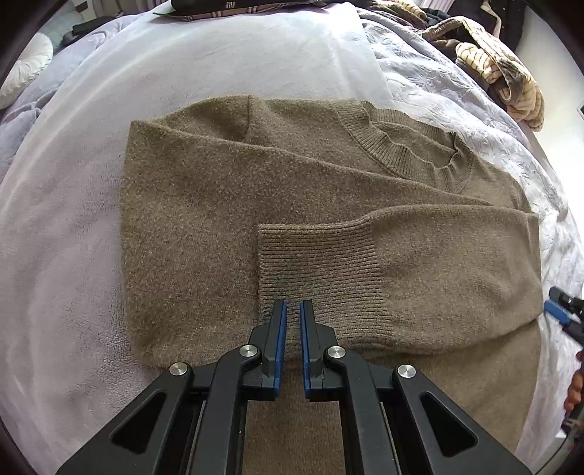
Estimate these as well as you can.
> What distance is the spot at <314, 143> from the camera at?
Around 15.5 cm.
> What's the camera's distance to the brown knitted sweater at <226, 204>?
Around 13.0 cm.
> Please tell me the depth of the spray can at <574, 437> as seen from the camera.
I don't see the spray can anywhere in the frame.
